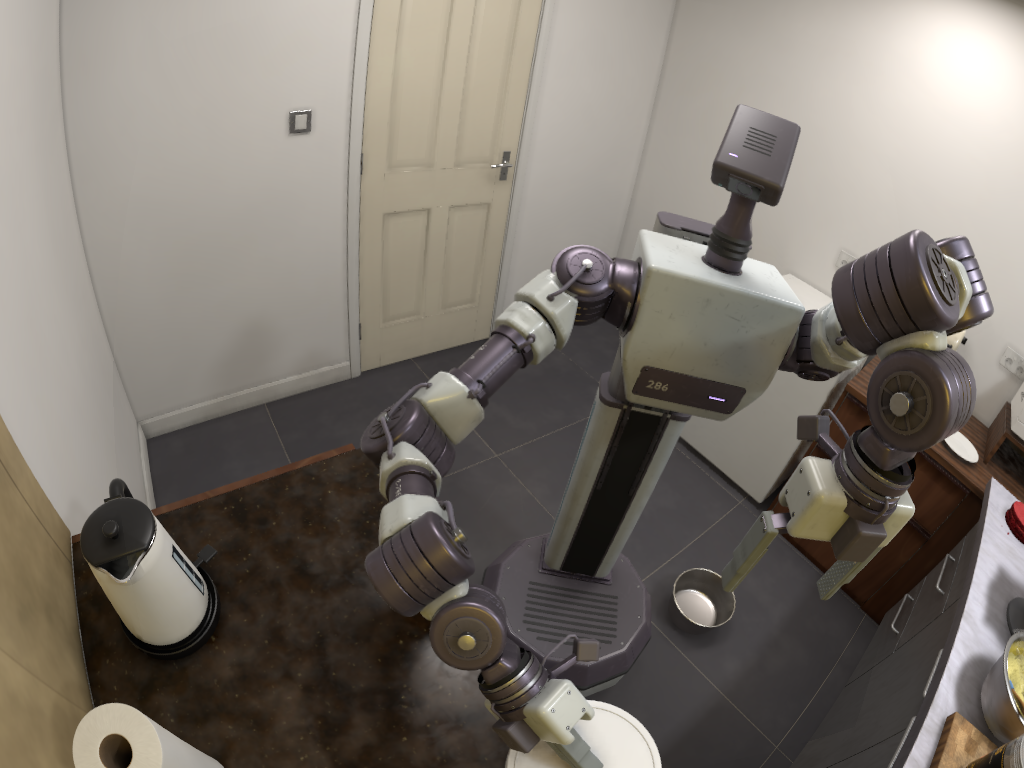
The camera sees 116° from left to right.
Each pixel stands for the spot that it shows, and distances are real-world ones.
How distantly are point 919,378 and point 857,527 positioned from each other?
123 millimetres

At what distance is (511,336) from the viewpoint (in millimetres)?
692

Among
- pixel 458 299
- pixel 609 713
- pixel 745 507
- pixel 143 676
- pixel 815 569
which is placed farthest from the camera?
pixel 458 299

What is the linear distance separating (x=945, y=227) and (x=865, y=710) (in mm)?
1869

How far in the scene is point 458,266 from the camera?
2.46 meters

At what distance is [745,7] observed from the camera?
1.88 meters

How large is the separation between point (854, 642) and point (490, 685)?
1.96 m

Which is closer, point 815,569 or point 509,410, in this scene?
point 815,569

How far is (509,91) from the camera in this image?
79.52 inches

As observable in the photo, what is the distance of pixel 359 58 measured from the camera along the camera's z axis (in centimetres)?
155.1

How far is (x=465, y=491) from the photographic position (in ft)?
6.48

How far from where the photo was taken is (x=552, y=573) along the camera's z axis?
1.43 meters

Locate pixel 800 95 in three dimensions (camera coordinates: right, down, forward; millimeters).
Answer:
(1367, -1367, 1863)

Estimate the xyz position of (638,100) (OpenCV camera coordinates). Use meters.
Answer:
(0.706, -1.583, 2.472)

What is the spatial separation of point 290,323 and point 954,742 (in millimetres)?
2507

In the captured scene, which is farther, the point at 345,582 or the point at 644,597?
the point at 644,597

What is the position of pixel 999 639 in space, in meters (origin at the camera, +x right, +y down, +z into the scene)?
(1.108, 0.581, 0.662)

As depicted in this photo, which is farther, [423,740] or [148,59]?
[148,59]

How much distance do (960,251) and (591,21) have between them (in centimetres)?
230.1

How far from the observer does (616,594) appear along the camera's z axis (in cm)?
140.6

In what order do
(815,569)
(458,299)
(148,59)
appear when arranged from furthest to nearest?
(458,299) > (815,569) > (148,59)

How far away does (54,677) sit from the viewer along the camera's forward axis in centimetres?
39.3

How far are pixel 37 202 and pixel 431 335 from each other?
197.0 centimetres
